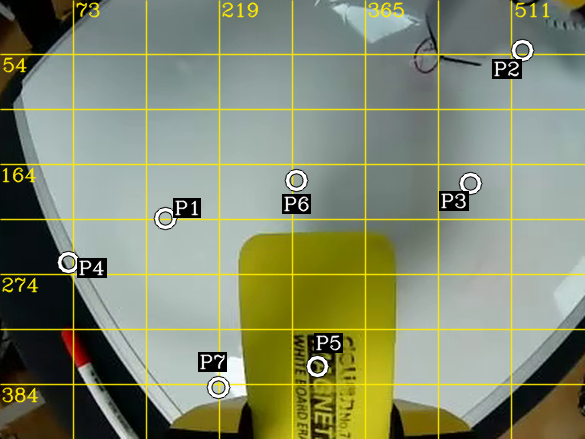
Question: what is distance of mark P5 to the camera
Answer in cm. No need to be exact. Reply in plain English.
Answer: Roughly 8 cm from the viewpoint.

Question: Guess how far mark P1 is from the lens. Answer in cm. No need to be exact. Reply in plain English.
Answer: About 23 cm from the camera.

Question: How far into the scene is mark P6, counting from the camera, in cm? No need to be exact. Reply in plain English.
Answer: It's 22 cm away.

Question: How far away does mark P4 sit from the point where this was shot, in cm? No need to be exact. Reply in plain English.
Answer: It's roughly 23 cm from the lens.

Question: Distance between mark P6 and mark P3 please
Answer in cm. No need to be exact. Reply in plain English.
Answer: 13 cm or so.

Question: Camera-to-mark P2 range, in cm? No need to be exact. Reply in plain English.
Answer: 22 cm, roughly.

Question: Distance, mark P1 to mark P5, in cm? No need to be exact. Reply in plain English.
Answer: About 18 cm apart.

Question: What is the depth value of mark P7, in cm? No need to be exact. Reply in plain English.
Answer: The depth is 21 cm.

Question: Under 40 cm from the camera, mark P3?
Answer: Yes.

